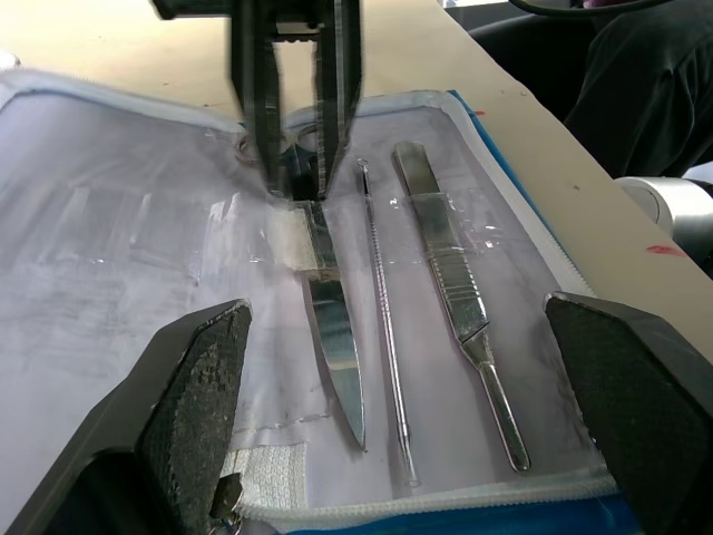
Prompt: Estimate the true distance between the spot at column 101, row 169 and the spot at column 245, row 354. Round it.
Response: 4 in

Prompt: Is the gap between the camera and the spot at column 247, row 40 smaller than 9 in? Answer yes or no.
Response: Yes

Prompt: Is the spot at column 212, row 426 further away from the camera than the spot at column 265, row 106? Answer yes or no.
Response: No

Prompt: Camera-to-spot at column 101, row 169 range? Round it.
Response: 6 in

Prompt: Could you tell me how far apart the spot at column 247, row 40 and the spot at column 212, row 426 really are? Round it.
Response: 4 in

